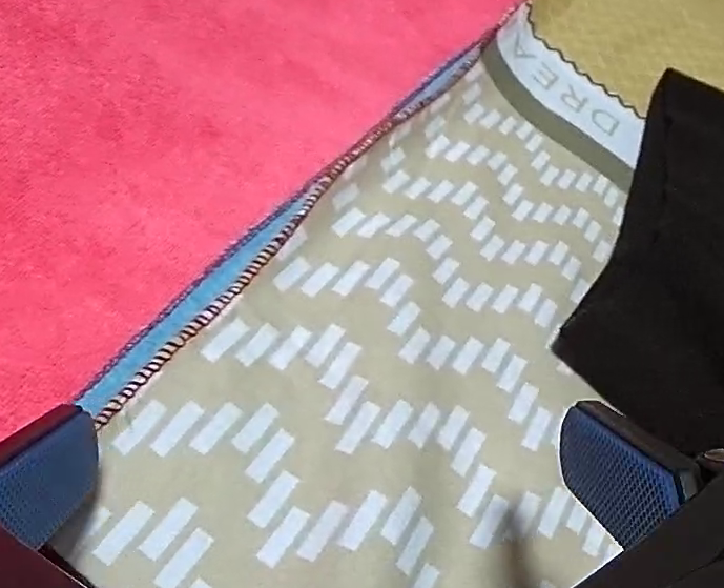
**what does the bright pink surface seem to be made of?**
soft fabric

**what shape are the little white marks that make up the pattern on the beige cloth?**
slanted rectangles

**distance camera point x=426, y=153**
298 millimetres

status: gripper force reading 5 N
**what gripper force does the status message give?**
the gripper force is 5 N.

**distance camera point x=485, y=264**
265 millimetres

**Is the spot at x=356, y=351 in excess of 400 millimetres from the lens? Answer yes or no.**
No

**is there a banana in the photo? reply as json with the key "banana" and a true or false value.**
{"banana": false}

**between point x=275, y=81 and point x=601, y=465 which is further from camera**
Point x=275, y=81

